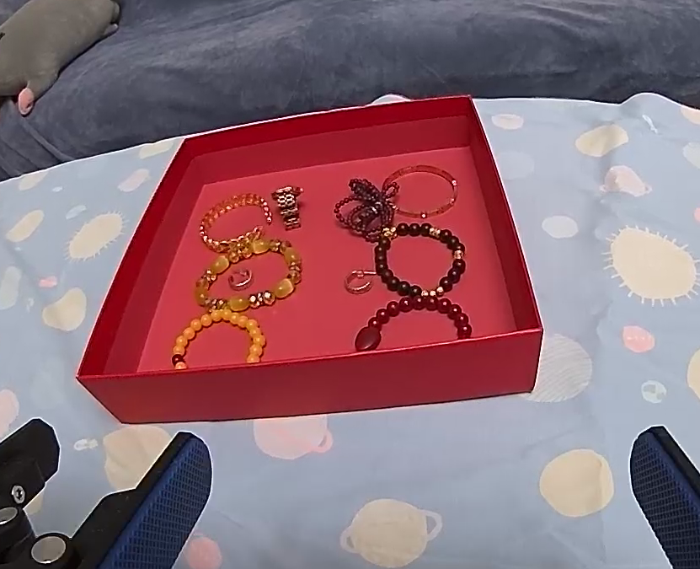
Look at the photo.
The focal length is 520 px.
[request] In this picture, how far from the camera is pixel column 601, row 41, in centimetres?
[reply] Approximately 75.6 cm
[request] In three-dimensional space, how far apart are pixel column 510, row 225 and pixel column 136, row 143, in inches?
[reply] Approximately 34.9 in
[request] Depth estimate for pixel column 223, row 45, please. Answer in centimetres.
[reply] Approximately 89.8 cm
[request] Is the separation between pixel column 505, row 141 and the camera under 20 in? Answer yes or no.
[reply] Yes
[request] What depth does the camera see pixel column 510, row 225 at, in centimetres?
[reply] Approximately 26.9 cm
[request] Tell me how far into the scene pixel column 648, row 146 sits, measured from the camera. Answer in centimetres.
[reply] Approximately 36.9 cm
